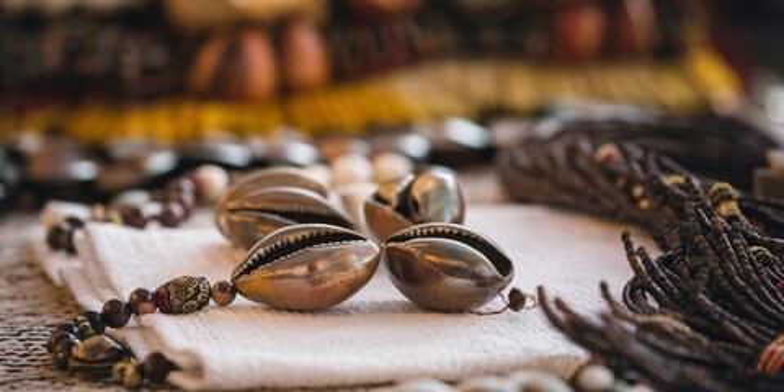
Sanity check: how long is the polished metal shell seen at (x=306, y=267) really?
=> At its longest, the polished metal shell seen at (x=306, y=267) measures roughly 0.9 inches.
